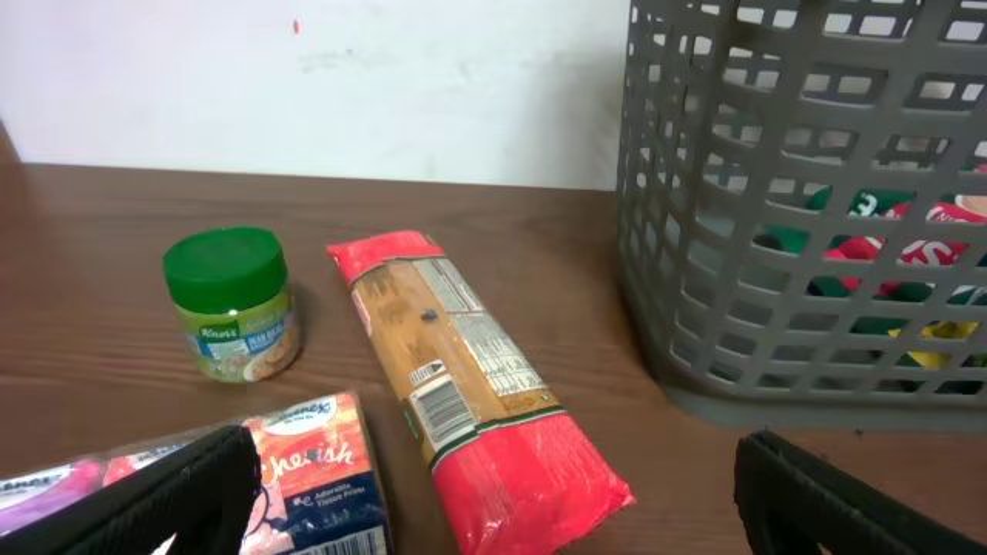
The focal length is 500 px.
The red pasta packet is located 20 cm from the end effector's fingertips.
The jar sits 24 cm from the gripper's fingertips.
